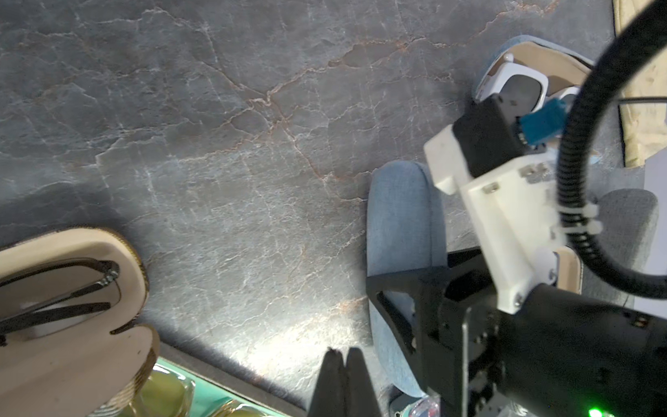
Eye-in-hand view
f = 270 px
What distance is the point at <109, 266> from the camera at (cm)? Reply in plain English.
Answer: The camera sees the point at <109, 266> at a depth of 14.7 cm.
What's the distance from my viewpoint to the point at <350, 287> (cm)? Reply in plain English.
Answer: Along the camera's viewing axis, the point at <350, 287> is 23.1 cm out.
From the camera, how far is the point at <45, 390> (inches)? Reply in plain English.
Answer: From the lens, the point at <45, 390> is about 4.9 in away.
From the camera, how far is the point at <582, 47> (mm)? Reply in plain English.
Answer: The camera is separated from the point at <582, 47> by 331 mm.
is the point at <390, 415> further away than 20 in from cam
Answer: no
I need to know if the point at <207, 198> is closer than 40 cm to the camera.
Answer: yes
